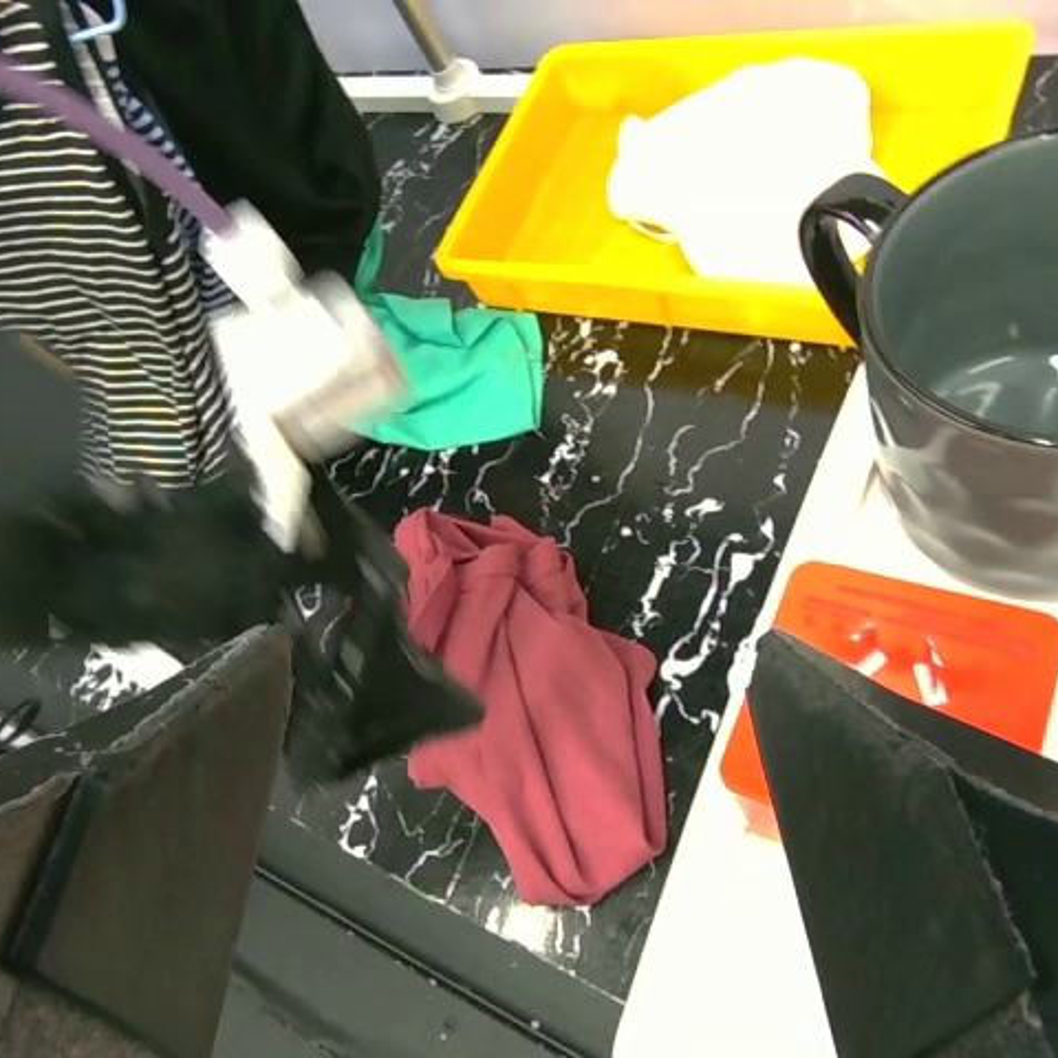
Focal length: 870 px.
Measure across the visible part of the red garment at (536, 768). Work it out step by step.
Physical span ≈ 22.3 cm
Edges: (522, 528), (544, 902)
Apparent span = √((544 - 522)² + (902 - 528)²) = 375 px
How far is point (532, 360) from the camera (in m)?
0.66
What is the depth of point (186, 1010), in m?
0.11
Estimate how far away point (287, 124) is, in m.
0.58
